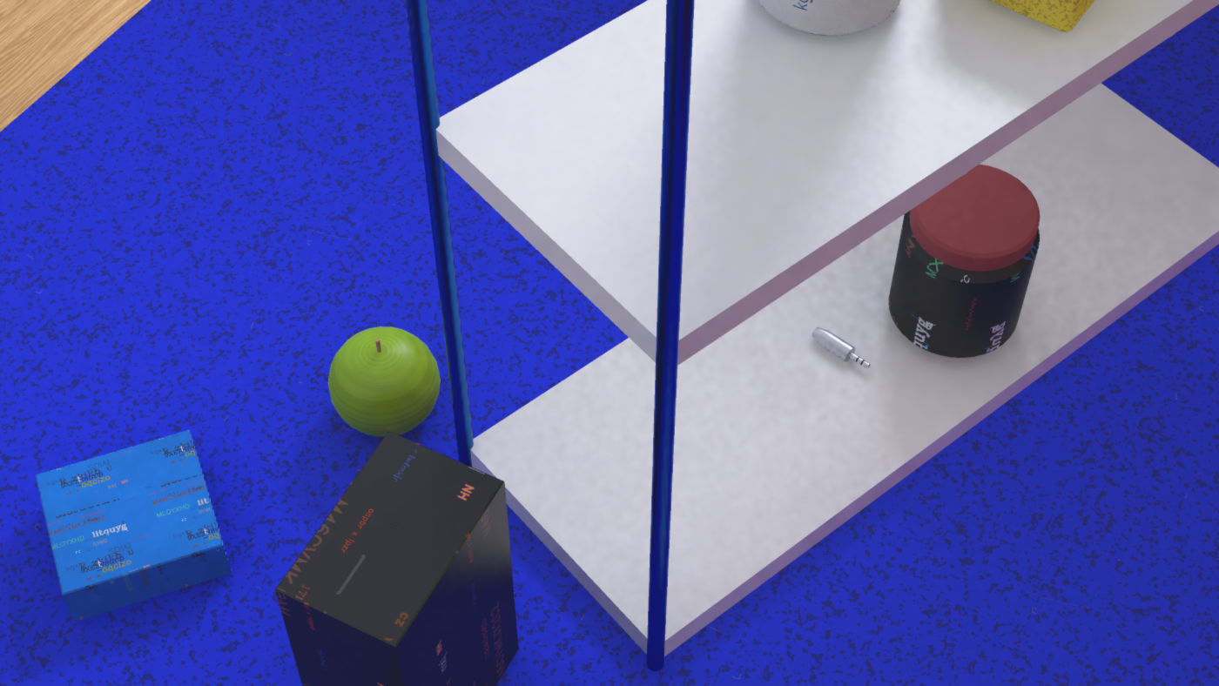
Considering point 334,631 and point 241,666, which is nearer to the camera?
point 334,631

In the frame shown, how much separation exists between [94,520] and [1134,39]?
601mm

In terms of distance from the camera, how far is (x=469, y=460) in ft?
3.51

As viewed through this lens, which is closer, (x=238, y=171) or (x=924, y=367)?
(x=924, y=367)

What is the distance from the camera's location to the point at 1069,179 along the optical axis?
46.84 inches

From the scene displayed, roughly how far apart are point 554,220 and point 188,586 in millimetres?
349

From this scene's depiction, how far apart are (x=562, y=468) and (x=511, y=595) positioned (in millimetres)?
119

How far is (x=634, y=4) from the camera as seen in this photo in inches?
51.84

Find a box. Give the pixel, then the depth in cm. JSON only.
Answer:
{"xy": [131, 525], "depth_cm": 101.7}

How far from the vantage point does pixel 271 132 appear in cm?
124.1

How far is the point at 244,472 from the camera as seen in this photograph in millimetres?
1075

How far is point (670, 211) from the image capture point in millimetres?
703

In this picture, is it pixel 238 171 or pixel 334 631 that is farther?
pixel 238 171

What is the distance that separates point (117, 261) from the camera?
1.17 meters

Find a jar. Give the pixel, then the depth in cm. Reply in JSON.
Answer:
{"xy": [966, 264], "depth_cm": 103.4}

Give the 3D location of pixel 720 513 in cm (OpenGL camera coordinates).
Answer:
(6.2, -9.5, -103.6)

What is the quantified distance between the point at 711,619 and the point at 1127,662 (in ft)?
0.73

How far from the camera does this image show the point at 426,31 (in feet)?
2.65

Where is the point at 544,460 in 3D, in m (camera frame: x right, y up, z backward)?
(-0.037, -0.067, -1.058)
